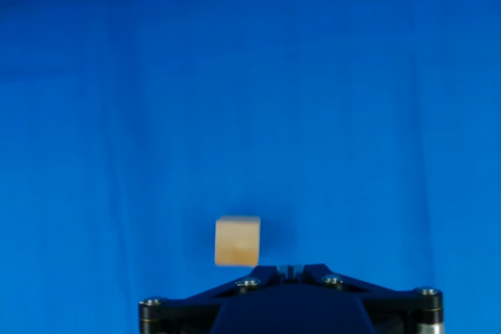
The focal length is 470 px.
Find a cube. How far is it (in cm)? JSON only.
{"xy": [238, 229], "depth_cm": 32.4}
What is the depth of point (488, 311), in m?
0.360
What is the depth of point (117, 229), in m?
0.357
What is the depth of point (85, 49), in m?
0.349
